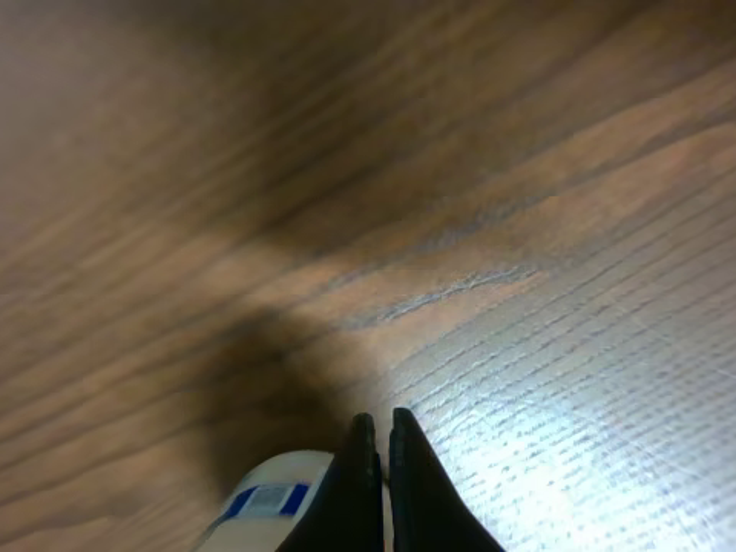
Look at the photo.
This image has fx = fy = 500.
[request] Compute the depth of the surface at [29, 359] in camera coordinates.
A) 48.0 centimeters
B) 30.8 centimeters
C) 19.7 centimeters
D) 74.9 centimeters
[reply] C
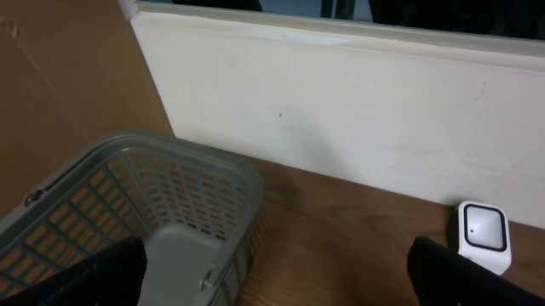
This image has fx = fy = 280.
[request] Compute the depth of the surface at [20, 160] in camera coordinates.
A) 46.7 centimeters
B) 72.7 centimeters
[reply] A
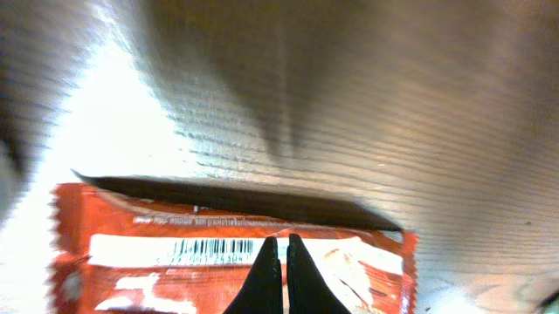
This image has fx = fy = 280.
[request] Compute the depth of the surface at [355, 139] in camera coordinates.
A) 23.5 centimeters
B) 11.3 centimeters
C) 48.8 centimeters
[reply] B
